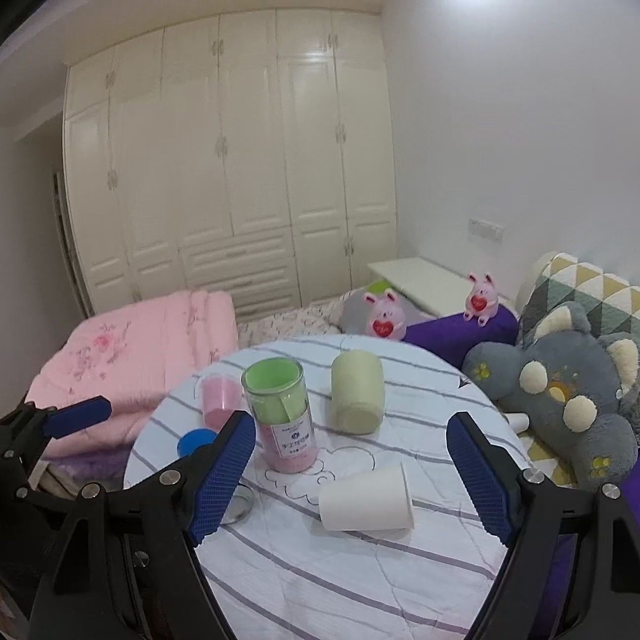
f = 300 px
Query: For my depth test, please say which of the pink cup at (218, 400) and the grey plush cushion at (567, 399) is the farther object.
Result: grey plush cushion
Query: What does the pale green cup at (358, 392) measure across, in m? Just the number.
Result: 0.073
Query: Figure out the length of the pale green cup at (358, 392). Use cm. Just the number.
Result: 12.0
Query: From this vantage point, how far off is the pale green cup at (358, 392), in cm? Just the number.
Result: 38.2
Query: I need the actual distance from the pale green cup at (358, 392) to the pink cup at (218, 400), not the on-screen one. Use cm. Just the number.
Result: 19.4
